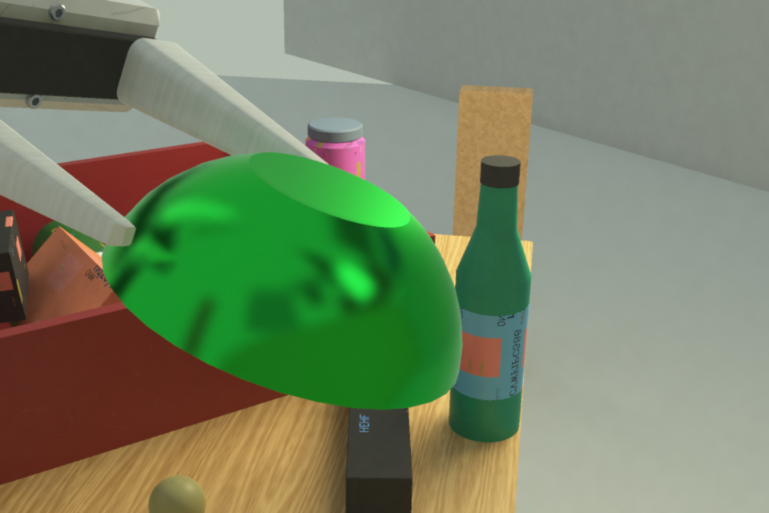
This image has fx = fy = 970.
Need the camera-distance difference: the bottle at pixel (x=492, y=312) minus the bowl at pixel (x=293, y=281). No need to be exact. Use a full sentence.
In this image, the bottle at pixel (x=492, y=312) is behind the bowl at pixel (x=293, y=281) by roughly 0.57 m.
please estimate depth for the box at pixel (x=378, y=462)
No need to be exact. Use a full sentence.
The camera is separated from the box at pixel (x=378, y=462) by 0.70 m.
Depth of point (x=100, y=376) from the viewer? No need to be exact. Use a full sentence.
The distance between the lens and point (x=100, y=376) is 0.75 m.
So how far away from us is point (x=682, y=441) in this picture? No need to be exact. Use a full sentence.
The z-distance from the camera to point (x=682, y=441) is 2.13 m.
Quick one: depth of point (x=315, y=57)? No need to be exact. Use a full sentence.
The camera sees point (x=315, y=57) at a depth of 5.93 m.
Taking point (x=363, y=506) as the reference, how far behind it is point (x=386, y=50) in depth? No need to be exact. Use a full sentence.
Point (x=386, y=50) is more remote from the camera than point (x=363, y=506) by 4.68 m.
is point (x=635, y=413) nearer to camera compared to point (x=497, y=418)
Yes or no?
No.
